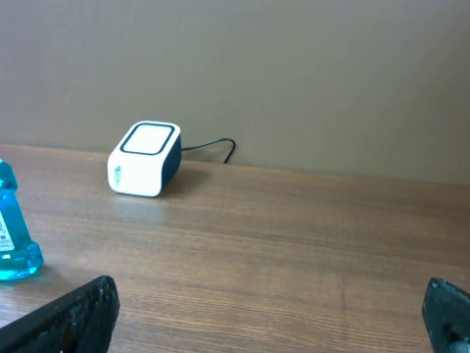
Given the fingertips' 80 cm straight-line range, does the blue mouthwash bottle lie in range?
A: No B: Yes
B: Yes

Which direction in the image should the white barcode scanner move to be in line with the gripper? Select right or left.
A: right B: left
A: right

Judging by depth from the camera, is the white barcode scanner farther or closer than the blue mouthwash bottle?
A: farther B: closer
A: farther

